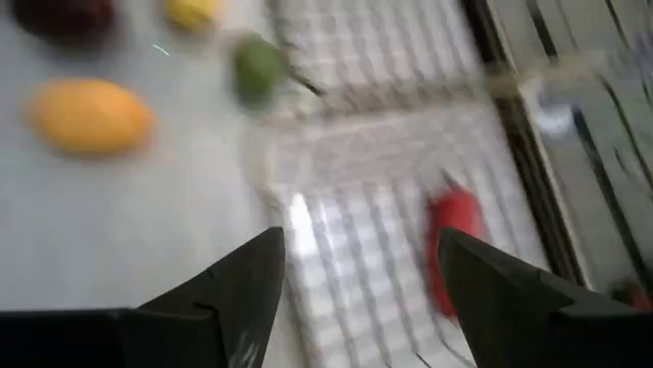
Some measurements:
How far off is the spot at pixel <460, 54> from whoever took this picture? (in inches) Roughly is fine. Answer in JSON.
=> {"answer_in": 16}
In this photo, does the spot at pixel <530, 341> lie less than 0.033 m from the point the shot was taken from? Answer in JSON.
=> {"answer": false}
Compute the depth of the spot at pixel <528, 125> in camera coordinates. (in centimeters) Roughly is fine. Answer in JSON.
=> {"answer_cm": 39}
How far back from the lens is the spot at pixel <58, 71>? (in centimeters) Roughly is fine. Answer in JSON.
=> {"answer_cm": 29}
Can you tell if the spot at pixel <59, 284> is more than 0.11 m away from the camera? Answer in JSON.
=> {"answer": true}
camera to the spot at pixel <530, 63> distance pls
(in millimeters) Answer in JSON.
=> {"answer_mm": 416}
